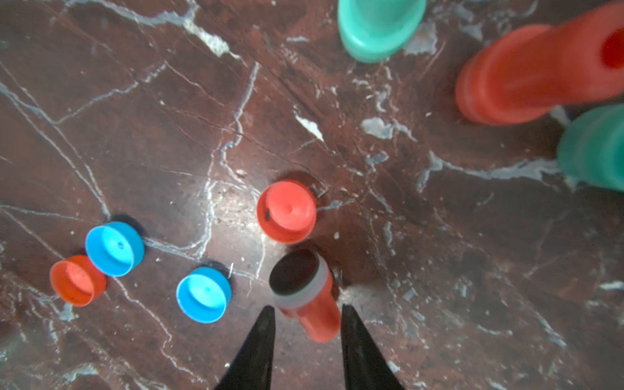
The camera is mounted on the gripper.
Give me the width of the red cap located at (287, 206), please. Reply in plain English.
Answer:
To fit around the red cap located at (287, 206), the fingers should spread 0.027 m.
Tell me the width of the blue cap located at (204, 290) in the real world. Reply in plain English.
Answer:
The width of the blue cap located at (204, 290) is 0.027 m.
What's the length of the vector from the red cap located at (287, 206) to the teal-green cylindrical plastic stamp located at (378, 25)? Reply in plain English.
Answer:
Going straight from the red cap located at (287, 206) to the teal-green cylindrical plastic stamp located at (378, 25) covers 0.069 m.
